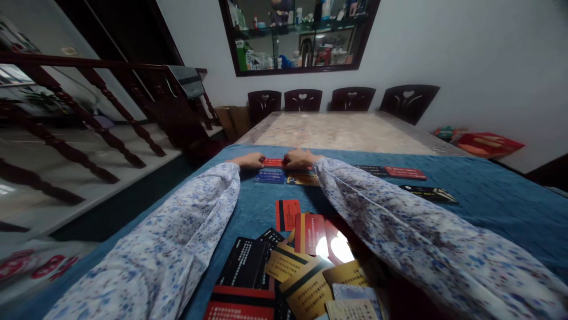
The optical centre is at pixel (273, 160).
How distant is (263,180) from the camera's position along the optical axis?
396 millimetres

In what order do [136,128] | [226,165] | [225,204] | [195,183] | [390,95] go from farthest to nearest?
[390,95]
[136,128]
[226,165]
[225,204]
[195,183]

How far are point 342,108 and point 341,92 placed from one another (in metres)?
0.211

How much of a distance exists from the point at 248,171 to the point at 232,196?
15.4 centimetres

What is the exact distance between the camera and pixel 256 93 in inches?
64.81

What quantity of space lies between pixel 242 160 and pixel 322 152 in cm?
32.5

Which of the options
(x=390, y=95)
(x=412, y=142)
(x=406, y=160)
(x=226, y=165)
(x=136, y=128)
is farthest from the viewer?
(x=390, y=95)

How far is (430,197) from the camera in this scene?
32.8 cm

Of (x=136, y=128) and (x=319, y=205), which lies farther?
(x=136, y=128)

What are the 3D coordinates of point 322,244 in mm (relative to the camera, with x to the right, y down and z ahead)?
(83, 190, 238)

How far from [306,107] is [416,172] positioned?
144.3 centimetres

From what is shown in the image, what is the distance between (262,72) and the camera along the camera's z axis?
1571 millimetres

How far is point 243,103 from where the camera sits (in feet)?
6.015

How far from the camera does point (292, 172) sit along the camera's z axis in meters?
0.419

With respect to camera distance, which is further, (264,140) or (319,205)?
(264,140)

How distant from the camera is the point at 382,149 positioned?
56.2 centimetres

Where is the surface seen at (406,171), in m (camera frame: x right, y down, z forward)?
(0.390, 0.042, 0.411)

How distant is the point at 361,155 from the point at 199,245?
0.568 m

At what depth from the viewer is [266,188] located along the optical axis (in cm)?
37.0

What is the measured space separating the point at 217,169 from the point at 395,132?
0.899m

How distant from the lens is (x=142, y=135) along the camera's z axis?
1.086 metres

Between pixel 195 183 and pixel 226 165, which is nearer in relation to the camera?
pixel 195 183

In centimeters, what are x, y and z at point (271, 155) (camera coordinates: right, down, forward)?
(-0.8, -2.3, 53.8)
